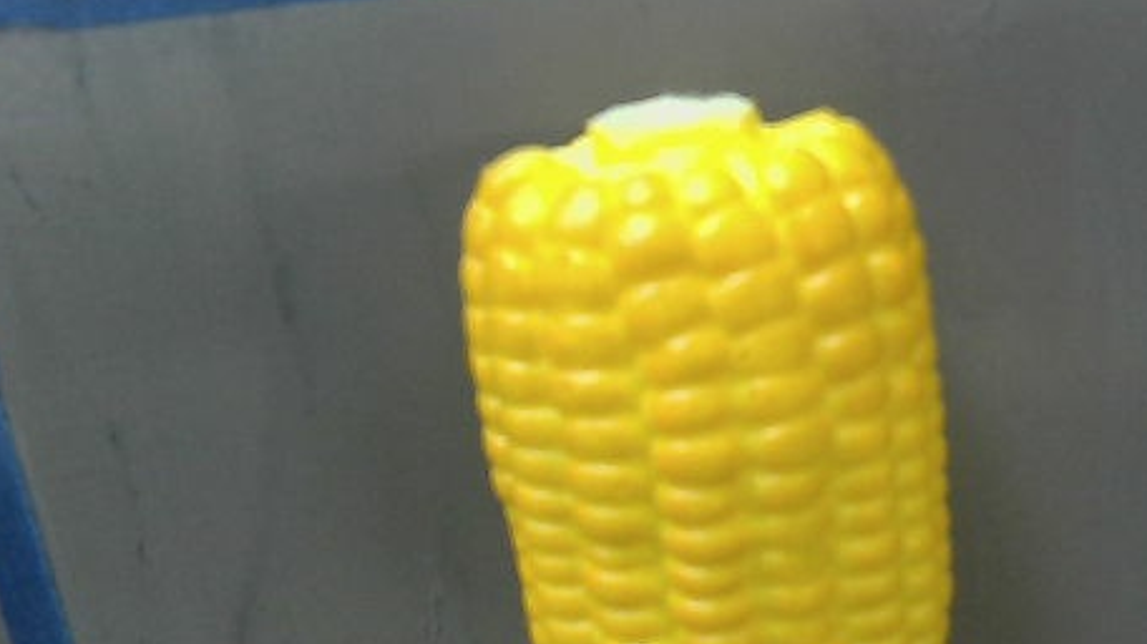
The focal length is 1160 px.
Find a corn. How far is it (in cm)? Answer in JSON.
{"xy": [700, 325], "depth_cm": 10.4}
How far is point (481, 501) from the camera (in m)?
0.166
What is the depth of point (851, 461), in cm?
11.1
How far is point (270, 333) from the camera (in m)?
0.159
